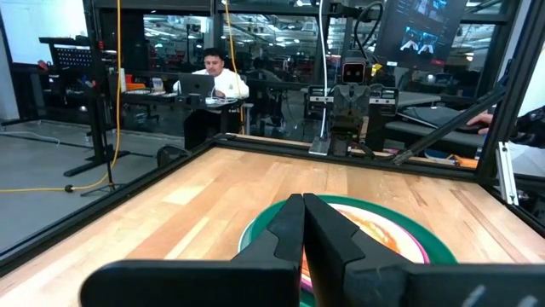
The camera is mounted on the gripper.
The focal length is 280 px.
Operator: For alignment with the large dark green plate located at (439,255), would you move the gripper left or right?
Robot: right
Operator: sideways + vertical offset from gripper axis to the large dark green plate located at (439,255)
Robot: 0.201 meters right, then 0.184 meters down
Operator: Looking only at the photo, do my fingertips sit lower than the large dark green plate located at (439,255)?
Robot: no
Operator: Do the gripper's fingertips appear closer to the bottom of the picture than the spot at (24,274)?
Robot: no
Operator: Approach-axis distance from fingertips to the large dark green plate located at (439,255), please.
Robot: 0.192 meters
